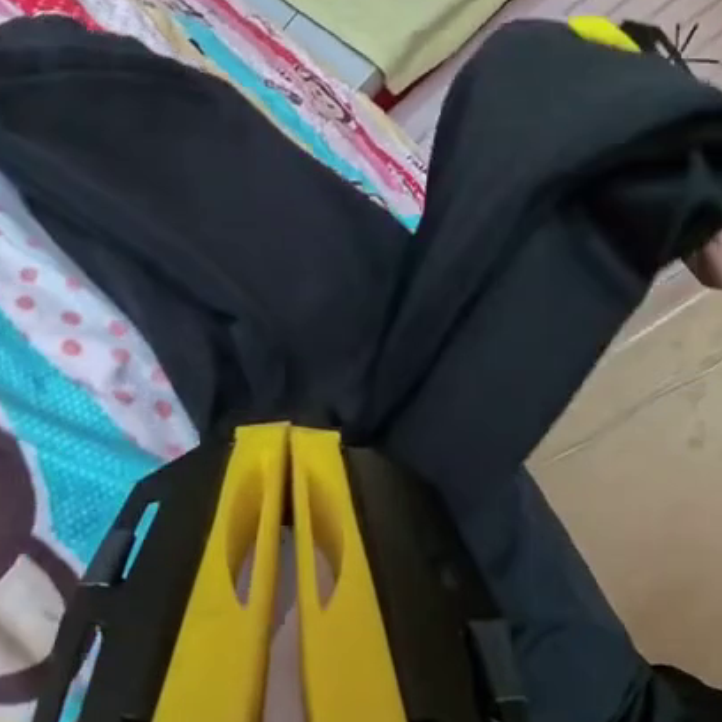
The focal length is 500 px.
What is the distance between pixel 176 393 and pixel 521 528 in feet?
1.143

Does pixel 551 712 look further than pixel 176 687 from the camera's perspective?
Yes

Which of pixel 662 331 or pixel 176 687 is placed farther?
pixel 662 331

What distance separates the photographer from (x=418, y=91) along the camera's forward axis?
2.178 m

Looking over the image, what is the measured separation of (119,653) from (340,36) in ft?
7.004

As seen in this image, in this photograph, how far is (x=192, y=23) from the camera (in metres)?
0.676

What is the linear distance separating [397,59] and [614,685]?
2.052 meters

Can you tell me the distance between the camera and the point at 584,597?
0.416 meters

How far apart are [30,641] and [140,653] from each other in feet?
0.275

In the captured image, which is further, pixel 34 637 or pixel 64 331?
pixel 64 331

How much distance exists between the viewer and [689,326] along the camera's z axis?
4.799 feet

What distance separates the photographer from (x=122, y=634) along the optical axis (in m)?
0.063

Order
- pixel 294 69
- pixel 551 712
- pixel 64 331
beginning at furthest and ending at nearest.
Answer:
1. pixel 294 69
2. pixel 551 712
3. pixel 64 331

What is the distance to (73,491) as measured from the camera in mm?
148

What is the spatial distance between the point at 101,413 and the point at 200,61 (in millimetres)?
602

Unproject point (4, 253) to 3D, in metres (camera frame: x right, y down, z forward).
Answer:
(-0.157, -0.055, 0.188)

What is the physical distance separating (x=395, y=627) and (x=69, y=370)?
16.8cm

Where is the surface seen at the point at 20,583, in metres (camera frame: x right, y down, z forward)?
(-0.100, 0.063, 0.115)

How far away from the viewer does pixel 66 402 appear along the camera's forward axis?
16.9 cm

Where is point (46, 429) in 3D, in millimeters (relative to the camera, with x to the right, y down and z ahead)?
(-112, 21, 155)

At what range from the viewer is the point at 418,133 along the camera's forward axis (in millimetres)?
2262

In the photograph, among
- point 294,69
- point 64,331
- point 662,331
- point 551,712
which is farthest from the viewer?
point 662,331

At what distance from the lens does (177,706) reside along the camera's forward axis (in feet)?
0.179
